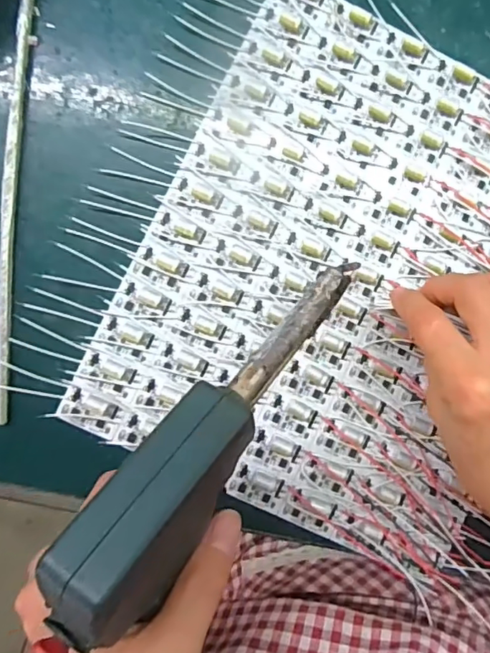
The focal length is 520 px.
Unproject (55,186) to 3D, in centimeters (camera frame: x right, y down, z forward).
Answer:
(-10.4, -8.2, 31.3)

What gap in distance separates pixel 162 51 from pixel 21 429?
22.9 cm

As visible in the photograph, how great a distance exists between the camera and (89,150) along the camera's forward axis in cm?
30.6

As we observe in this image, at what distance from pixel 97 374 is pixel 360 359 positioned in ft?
0.50

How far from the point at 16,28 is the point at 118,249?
13.4 cm

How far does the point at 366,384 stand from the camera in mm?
306

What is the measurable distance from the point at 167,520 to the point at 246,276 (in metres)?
0.16

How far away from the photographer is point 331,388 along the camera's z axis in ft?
1.01

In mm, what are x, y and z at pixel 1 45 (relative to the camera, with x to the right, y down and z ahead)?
(-133, -161, 307)

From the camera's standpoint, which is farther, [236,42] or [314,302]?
[236,42]

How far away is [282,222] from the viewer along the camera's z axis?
0.30 meters

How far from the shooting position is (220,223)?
11.99 inches

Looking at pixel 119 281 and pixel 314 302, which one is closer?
pixel 314 302

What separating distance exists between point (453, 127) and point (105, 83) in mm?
205

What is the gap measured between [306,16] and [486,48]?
11.1 cm

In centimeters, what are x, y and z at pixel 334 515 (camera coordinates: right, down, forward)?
(5.6, 11.0, 31.5)

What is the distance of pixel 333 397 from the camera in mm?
309

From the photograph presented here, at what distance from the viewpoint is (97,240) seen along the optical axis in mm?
312

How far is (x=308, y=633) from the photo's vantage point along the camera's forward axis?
27.9 centimetres

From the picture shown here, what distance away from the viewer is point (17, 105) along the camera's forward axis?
0.31 m

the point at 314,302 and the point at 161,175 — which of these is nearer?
the point at 314,302
